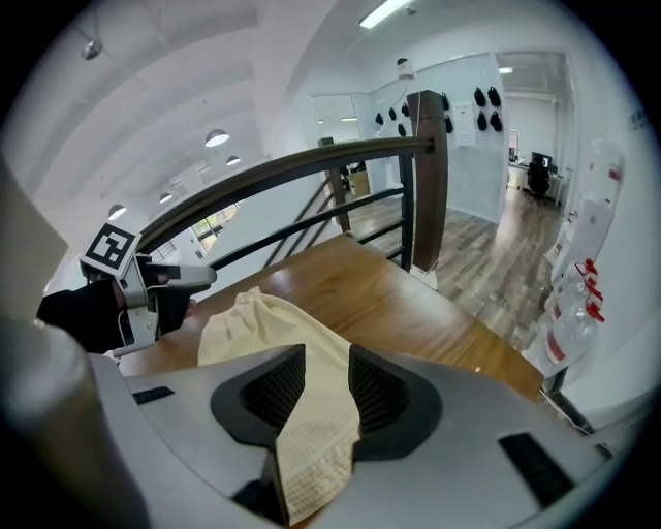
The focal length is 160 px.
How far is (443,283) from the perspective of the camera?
3.543 ft

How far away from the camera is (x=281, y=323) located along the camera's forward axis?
25.9 centimetres

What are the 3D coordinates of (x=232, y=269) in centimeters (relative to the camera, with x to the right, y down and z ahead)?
(-122.0, 0.2, 184.2)

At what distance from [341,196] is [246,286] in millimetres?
1837

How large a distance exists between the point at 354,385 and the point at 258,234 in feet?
6.44

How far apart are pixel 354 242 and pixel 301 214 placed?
1606 millimetres

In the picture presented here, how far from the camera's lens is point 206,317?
1.111 feet

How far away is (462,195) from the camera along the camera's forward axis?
1.85 m

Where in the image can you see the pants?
(309, 443)

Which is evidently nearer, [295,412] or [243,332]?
[295,412]

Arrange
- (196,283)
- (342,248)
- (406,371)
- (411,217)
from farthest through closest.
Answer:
(411,217), (342,248), (196,283), (406,371)

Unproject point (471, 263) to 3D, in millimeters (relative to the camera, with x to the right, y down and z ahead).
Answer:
(1345, -46, 1143)

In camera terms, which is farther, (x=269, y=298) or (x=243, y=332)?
(x=269, y=298)

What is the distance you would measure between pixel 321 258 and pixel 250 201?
1.64 meters

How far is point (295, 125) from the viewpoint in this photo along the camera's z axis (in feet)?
6.92

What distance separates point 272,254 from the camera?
6.439 feet

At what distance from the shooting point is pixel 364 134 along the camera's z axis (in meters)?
2.55

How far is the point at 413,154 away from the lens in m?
0.57
